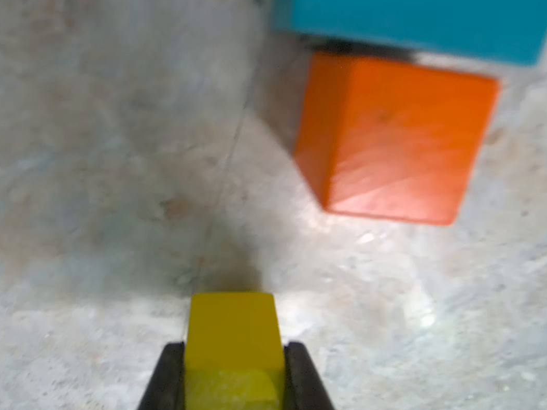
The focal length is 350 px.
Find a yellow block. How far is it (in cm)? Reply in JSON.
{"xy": [235, 361], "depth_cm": 8.3}
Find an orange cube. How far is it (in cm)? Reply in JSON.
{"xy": [394, 122], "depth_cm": 6.8}
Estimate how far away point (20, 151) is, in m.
0.10
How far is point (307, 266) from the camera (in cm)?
10.9
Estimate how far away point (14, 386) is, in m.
0.12
